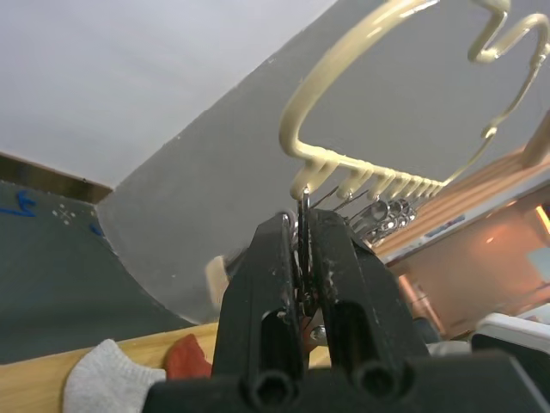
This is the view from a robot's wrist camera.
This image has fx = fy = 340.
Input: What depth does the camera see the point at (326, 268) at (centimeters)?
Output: 6.9 cm
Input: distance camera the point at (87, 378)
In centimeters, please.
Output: 26.6 cm
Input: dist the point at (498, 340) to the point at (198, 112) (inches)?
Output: 41.6 in
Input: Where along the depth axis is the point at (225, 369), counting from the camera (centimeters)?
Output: 6.4 cm
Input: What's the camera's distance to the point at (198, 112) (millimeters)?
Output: 1089 mm
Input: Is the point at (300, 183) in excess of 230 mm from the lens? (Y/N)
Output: N
